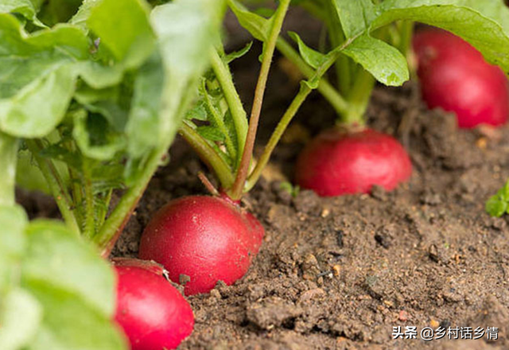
Comparing how far the point at (485, 180) and the red radish near (203, 240) are from the camera, the nearer is the red radish near (203, 240).
The distance from the camera to the leaf stem near (289, 118) comes out to 10 inches.
The z-distance from the camera to the point at (316, 259) is 10 inches.
Looking through the camera, the point at (200, 270) is about 9 inches away.
From the viewpoint of this photo, the point at (370, 291) is 9 inches away.
